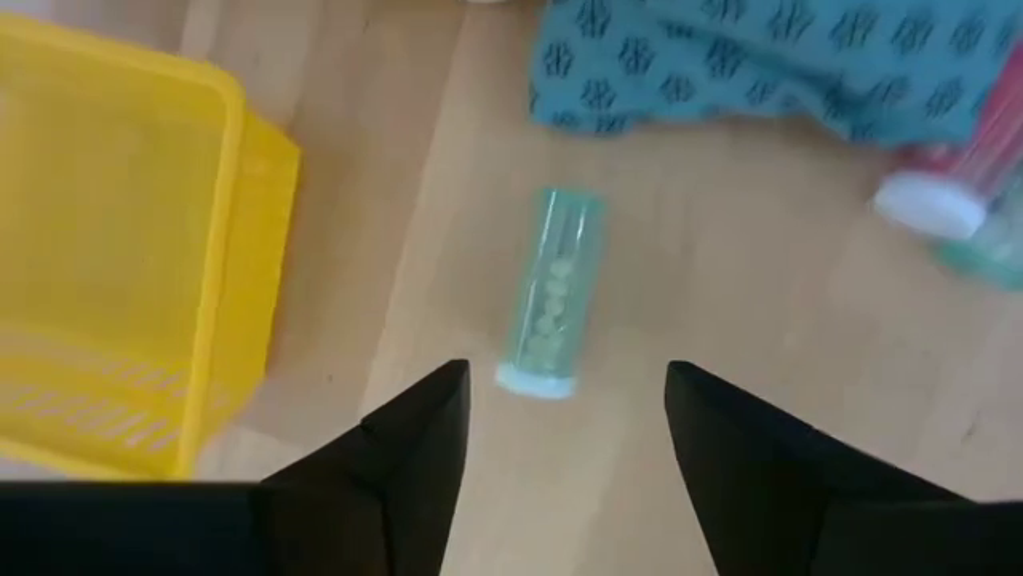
real length of the green tube (mm) = 66
width of the green tube in scene (mm) = 22
camera-to-yellow tray distance (mm) = 183
